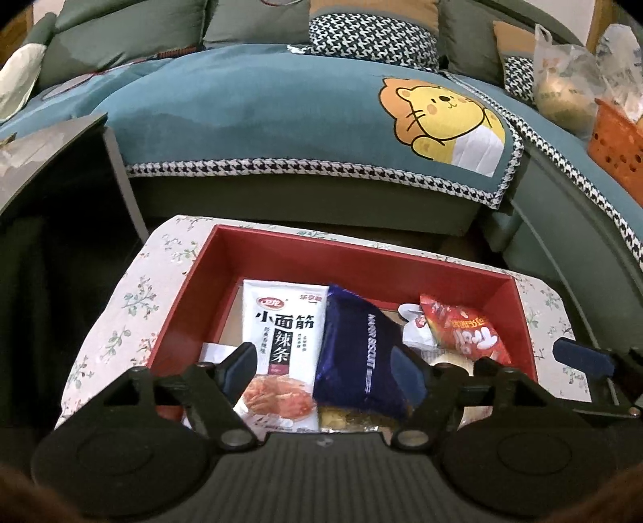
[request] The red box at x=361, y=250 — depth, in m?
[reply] About 0.245 meters.
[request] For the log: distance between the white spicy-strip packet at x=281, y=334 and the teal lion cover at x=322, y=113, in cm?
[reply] They're about 32.4 centimeters apart.
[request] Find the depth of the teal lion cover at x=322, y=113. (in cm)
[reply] Looks like 38.1 centimeters.
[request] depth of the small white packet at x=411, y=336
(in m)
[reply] The depth is 0.250 meters.
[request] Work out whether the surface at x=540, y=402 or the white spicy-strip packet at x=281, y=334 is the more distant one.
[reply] Probably the white spicy-strip packet at x=281, y=334.
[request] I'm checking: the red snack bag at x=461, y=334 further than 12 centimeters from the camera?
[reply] Yes
